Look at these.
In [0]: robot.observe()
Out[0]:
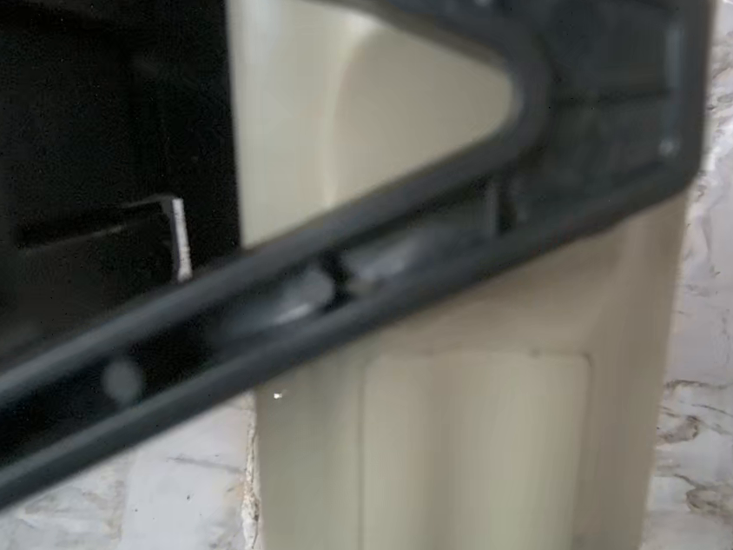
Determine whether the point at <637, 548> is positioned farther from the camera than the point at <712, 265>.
no
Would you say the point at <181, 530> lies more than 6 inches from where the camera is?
yes
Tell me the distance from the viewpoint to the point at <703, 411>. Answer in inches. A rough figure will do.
about 11 inches
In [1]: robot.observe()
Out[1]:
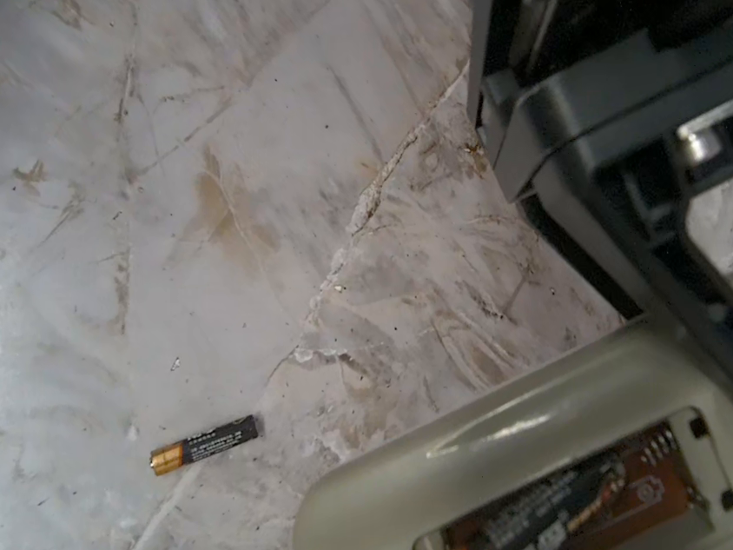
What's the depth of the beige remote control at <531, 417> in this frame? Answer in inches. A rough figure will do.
about 4 inches
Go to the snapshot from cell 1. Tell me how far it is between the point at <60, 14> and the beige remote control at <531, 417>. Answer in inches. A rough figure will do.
about 12 inches
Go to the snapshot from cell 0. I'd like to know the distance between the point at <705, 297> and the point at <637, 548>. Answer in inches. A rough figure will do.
about 11 inches
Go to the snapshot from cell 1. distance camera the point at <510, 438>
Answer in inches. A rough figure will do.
about 4 inches
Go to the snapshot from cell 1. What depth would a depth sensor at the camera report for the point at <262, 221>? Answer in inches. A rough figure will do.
about 12 inches
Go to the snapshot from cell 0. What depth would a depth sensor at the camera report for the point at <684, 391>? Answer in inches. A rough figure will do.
about 11 inches
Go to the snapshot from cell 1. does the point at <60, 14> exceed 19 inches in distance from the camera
no
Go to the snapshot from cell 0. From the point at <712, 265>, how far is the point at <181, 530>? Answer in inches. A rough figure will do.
about 13 inches
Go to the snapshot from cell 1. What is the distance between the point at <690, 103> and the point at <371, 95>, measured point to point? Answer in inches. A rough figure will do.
about 11 inches
